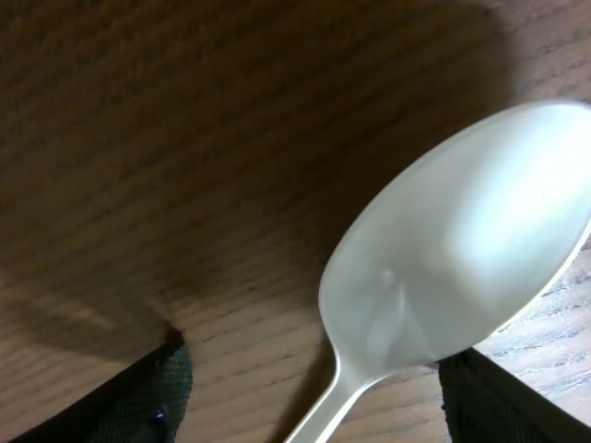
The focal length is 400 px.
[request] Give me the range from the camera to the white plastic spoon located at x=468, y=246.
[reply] About 3.0 inches.
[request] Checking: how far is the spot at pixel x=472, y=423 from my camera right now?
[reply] The depth is 3.1 inches.
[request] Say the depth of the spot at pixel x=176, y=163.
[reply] Its depth is about 2.8 inches.
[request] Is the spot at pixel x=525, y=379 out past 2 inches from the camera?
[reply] yes
